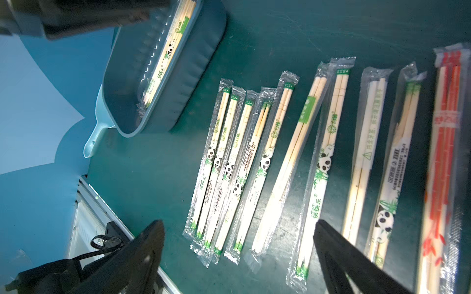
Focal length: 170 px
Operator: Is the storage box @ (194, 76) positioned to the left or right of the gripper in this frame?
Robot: left
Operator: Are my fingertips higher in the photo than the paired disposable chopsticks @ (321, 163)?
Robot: no
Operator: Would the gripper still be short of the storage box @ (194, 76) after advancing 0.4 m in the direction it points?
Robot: no
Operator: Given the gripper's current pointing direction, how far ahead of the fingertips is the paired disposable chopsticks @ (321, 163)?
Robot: around 80 mm
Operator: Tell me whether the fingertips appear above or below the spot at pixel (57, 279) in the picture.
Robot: above
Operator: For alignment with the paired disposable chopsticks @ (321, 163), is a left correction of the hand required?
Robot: no
